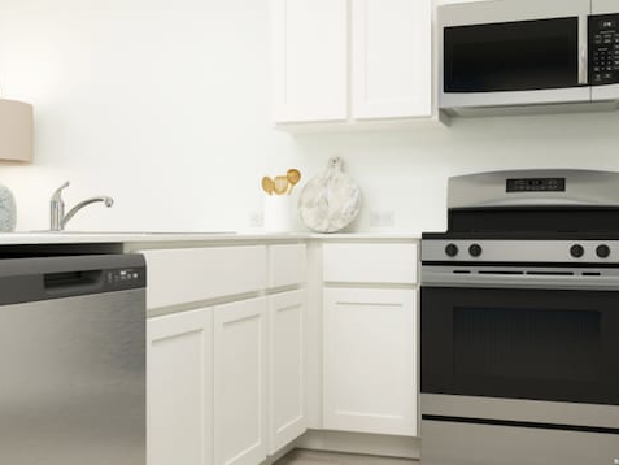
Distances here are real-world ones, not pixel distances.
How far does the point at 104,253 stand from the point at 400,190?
1.96 meters

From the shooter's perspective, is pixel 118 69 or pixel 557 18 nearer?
pixel 557 18

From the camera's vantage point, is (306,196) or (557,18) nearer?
(557,18)

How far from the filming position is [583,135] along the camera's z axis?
352 cm

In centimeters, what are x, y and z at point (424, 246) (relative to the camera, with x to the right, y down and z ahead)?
(46, 5, 321)

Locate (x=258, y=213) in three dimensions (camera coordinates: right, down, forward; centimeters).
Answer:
(-25, -9, 390)

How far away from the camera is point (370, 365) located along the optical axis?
333 cm

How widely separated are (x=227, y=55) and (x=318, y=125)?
74 centimetres

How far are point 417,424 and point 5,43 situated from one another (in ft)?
9.76

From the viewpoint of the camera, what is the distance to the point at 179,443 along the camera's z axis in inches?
89.0

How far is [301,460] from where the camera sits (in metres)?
3.33

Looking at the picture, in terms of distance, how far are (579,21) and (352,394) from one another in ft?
5.77

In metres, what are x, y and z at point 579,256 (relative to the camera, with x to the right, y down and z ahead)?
(1.02, 0.09, 3.05)

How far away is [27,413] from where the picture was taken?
1.60 m

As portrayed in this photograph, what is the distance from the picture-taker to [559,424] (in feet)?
10.0

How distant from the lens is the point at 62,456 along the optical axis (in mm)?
1708

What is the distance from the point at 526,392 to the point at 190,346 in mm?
1428

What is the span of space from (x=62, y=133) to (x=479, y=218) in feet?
7.30

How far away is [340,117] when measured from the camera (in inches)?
137

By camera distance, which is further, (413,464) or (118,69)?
(118,69)

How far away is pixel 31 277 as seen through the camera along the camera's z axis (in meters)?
1.62
